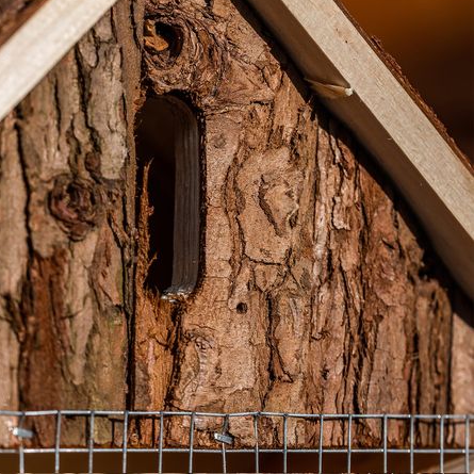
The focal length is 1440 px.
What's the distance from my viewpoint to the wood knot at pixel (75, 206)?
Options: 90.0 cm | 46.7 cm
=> 46.7 cm
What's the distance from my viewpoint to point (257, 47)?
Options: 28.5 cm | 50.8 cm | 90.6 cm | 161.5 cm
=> 50.8 cm
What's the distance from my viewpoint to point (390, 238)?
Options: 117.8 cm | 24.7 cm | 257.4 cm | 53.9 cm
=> 53.9 cm
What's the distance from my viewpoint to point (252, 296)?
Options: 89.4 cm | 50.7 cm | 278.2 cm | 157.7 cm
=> 50.7 cm
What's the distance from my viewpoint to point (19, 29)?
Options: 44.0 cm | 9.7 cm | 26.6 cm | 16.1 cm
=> 44.0 cm
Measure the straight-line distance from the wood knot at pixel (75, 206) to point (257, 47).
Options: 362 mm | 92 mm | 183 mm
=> 92 mm
